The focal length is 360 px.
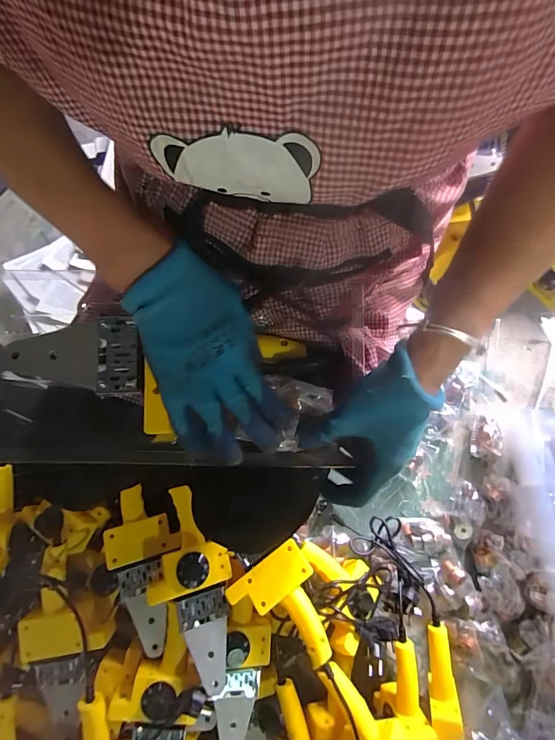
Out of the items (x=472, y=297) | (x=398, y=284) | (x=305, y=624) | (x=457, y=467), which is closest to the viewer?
(x=472, y=297)

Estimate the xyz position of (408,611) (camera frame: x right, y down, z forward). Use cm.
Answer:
(22.6, 41.6, 62.1)

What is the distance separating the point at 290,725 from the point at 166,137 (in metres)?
0.763

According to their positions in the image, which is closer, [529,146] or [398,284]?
[529,146]

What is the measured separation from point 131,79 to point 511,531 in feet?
2.740

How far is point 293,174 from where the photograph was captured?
0.209 metres

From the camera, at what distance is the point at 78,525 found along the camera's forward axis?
0.607 meters

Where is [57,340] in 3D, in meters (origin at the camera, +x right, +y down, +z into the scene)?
(-0.216, -0.029, 0.355)

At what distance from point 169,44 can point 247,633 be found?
0.697m

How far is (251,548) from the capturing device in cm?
37.2

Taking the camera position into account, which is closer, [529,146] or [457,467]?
[529,146]

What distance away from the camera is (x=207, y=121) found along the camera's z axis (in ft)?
0.630

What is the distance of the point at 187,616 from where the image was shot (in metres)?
0.542

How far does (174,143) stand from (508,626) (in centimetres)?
89.2

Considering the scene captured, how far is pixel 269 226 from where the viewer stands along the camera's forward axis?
0.292 metres

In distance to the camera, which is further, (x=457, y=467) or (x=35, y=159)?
(x=457, y=467)

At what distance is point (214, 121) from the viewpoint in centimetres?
19.2

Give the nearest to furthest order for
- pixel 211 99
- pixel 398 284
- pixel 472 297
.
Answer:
1. pixel 211 99
2. pixel 472 297
3. pixel 398 284

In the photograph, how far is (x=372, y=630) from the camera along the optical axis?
0.578 metres

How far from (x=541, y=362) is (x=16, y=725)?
1.134m

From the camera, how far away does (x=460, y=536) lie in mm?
678

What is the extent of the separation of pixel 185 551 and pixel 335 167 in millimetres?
564

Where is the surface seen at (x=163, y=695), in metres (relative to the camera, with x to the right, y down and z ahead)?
(-0.165, 0.474, 0.525)
